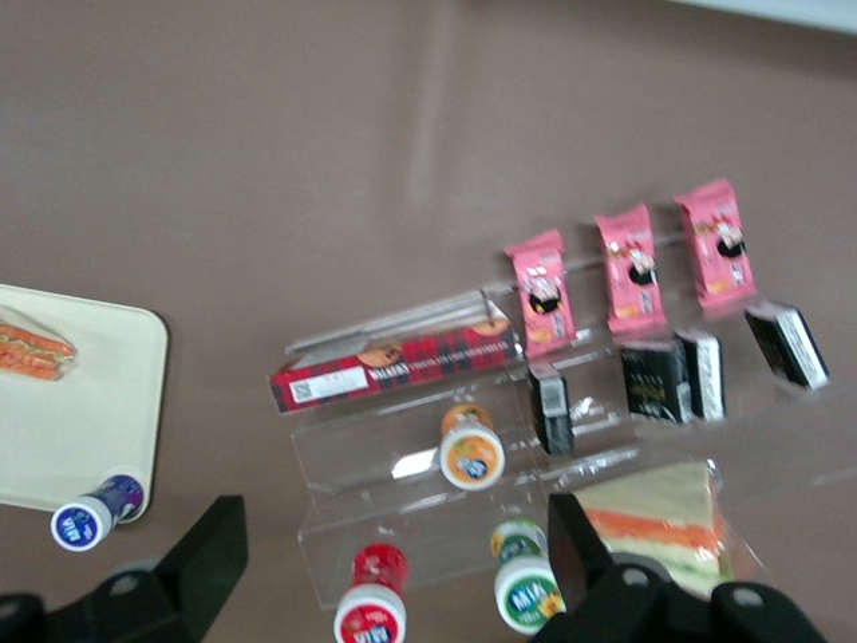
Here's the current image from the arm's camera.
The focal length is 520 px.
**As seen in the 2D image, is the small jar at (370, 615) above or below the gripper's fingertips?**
below

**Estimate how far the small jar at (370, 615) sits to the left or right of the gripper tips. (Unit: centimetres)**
4.1 centimetres left

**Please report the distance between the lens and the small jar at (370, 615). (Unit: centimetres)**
approximately 39.3 centimetres

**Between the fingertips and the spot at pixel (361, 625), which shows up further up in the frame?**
the fingertips

